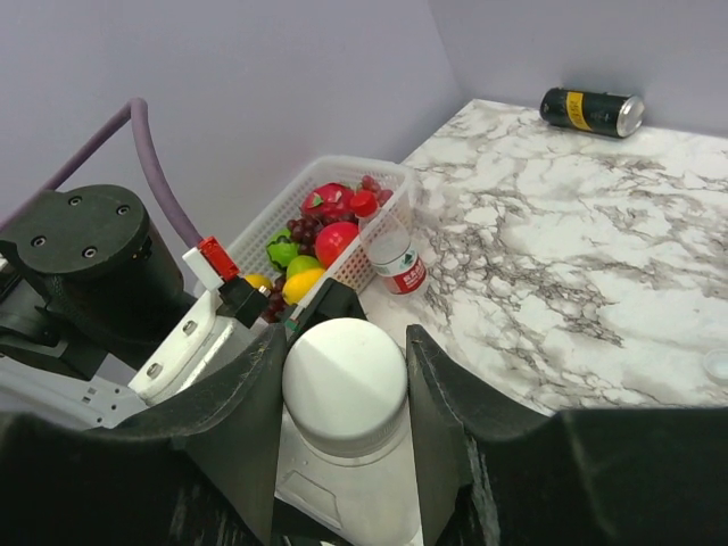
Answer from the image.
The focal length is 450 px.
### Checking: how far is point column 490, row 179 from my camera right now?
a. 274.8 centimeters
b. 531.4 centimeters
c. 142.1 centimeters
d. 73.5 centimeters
d

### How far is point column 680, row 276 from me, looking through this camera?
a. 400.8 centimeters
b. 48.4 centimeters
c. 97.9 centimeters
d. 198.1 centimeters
b

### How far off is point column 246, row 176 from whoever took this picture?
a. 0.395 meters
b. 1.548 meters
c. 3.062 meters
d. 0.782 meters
d

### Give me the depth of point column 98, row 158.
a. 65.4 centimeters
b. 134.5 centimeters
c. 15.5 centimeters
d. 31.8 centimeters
a

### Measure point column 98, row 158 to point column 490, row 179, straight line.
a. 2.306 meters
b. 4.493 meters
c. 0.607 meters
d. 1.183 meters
c

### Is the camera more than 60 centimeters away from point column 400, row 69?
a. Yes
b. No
a

